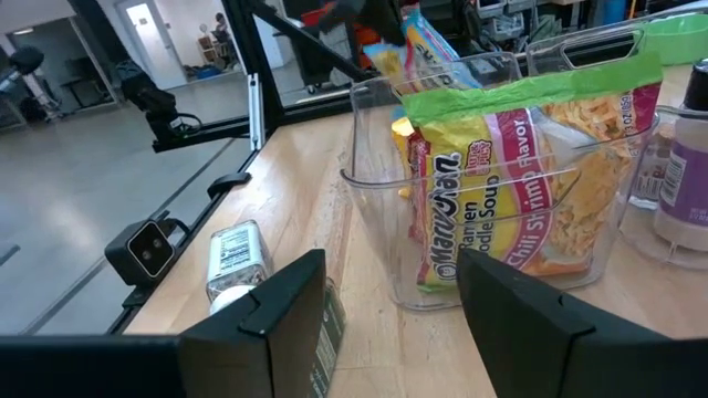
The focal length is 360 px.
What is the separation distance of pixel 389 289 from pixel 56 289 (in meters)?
2.39

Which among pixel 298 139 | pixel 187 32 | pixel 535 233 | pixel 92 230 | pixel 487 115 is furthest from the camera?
pixel 187 32

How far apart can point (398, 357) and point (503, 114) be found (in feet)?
0.49

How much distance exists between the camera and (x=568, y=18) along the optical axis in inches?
131.75

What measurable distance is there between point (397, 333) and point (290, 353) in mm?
176

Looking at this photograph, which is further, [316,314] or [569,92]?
[569,92]

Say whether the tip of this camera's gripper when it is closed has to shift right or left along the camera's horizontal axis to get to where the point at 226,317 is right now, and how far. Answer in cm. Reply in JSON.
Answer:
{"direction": "left", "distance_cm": 3.4}

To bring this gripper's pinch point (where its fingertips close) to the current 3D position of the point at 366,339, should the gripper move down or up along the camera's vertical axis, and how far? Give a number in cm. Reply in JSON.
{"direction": "down", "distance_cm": 7.3}

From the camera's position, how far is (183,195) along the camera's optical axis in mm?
2722

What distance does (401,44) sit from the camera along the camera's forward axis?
0.48 metres

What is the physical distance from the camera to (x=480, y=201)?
18.6 centimetres

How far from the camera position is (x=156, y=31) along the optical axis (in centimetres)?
453.5

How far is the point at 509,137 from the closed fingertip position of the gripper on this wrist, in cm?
9.5

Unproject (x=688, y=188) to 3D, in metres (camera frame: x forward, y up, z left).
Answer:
(0.213, 0.007, -0.200)

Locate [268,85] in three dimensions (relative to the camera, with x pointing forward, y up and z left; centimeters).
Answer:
(67.2, 21.7, 16.5)

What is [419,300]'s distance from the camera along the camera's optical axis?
0.808 ft

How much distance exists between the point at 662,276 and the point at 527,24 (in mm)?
2274

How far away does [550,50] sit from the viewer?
1.214ft

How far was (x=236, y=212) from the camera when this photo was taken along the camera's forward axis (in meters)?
0.44

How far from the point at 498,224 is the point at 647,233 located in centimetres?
13.6

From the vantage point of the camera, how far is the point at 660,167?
0.23 meters

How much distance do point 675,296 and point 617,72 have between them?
13.9cm

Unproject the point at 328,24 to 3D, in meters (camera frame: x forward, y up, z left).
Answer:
(0.419, 0.207, 0.033)

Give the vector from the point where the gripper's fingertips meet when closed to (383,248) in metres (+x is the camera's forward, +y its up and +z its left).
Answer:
(0.110, -0.011, -0.006)

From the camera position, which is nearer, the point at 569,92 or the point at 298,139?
the point at 569,92

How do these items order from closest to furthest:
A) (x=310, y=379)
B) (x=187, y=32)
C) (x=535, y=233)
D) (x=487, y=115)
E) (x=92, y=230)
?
(x=310, y=379) < (x=487, y=115) < (x=535, y=233) < (x=92, y=230) < (x=187, y=32)

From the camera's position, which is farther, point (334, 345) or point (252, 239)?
point (252, 239)
